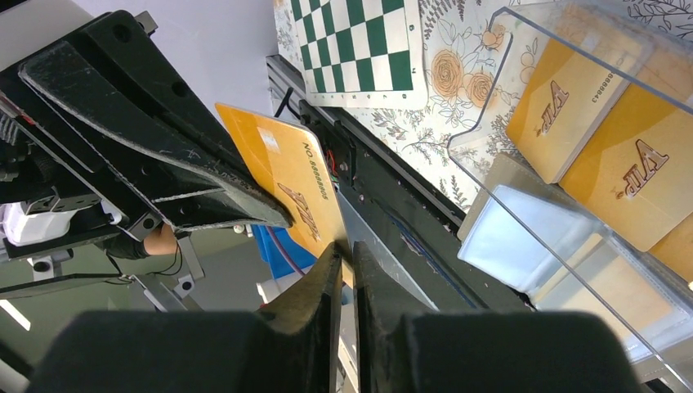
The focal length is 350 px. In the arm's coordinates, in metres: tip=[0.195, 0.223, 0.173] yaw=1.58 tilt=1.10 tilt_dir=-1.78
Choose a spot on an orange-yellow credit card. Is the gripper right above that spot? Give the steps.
Orange-yellow credit card: at (278, 145)
Going straight down, the gripper lands at: (574, 157)
Gap right in the image ≈ -0.013 m
Gap up in the image ≈ 0.046 m
Image right, in the arm's axes = (cos(yaw), sin(yaw)) = (cos(1.58), sin(1.58)) = (-0.009, 1.000)
Image up, in the arm's axes = (-sin(yaw), cos(yaw)) = (-1.000, -0.009)
Move = gap right × image right + gap up × image up = -0.013 × (-0.009, 1.000) + 0.046 × (-1.000, -0.009) = (-0.046, -0.013) m
Goal = tip + move = (0.195, 0.223) + (-0.046, -0.013) = (0.149, 0.210) m
Distance to move = √((-0.046)² + (-0.013)²) = 0.048 m
Lined up (within 0.02 m)? 0.048 ≥ 0.02, so no
